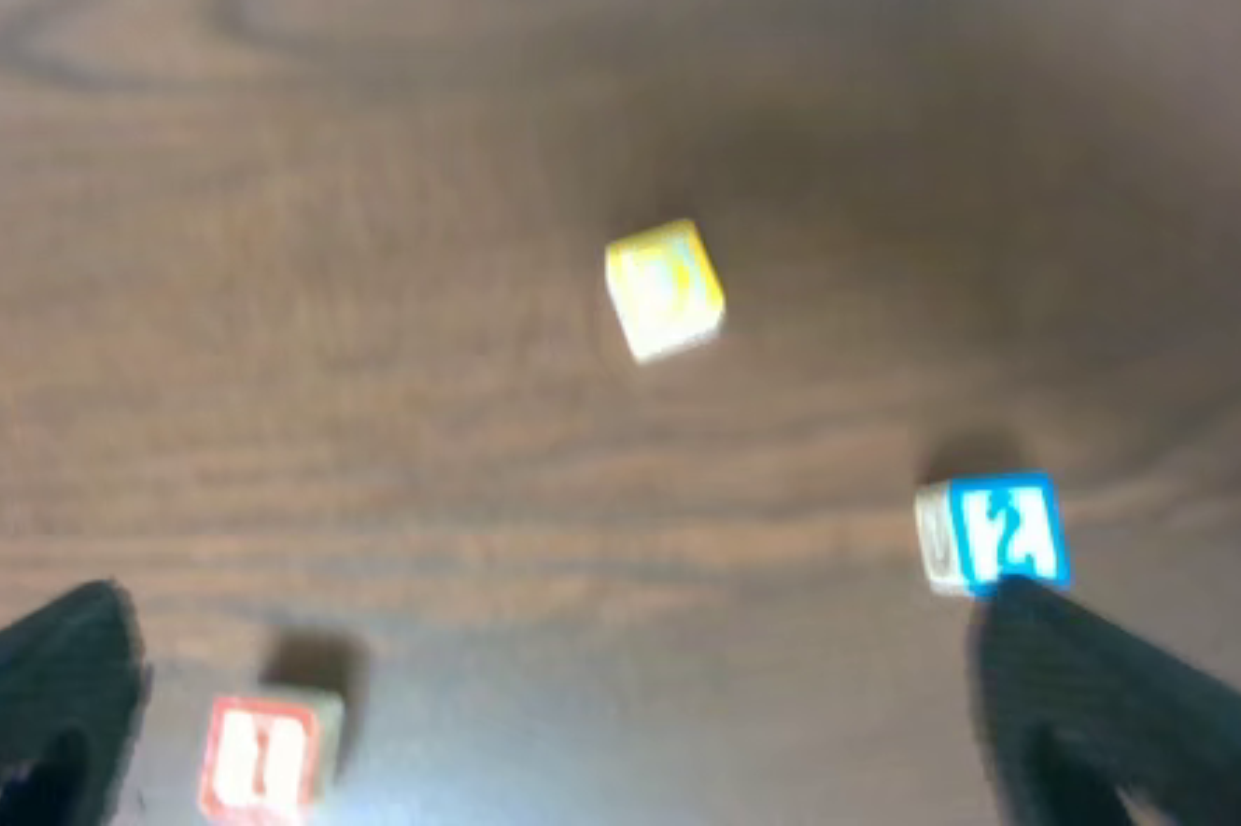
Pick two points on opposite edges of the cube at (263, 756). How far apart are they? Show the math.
Actual size ~ 3.6 cm
Opposite edges: (209, 747), (333, 768)
Size in the image = sqrt((333 - 209)**2 + (768 - 747)**2) = 126 px
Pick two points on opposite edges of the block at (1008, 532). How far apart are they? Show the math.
Actual size ~ 4.1 cm
Opposite edges: (919, 541), (1061, 527)
Size in the image = sqrt((1061 - 919)**2 + (541 - 527)**2) = 143 px
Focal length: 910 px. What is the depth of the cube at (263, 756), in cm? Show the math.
Depth = focal length * actual size / size in the image = 910 * 3.6 / 126 = 26.0 cm
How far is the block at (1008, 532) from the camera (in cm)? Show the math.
Depth = focal length * actual size / size in the image = 910 * 4.1 / 143 = 26.1 cm
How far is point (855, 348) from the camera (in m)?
0.303
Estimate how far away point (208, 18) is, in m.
0.357
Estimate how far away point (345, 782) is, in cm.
28.1
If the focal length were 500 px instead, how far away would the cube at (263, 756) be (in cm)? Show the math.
Depth = focal length * actual size / size in the image = 500 * 3.6 / 126 = 14.3 cm
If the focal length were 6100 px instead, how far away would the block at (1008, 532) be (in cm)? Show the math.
Depth = focal length * actual size / size in the image = 6100 * 4.1 / 143 = 174.9 cm
